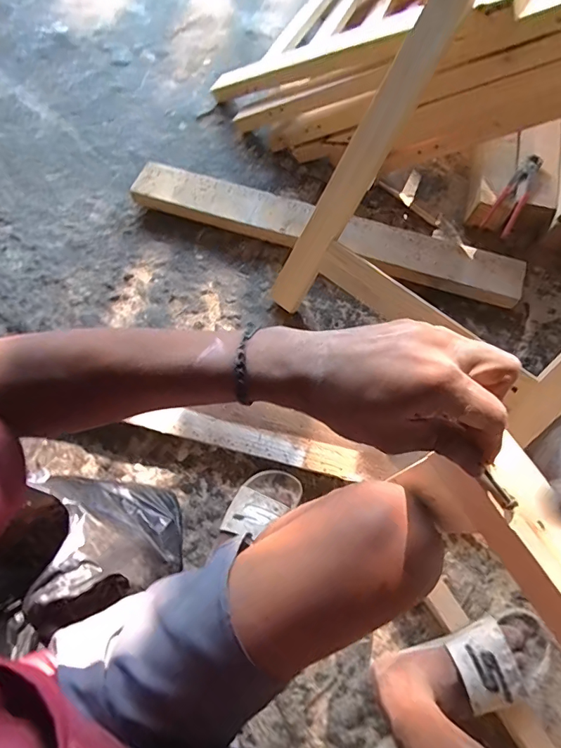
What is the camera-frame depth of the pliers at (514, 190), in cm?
92.6
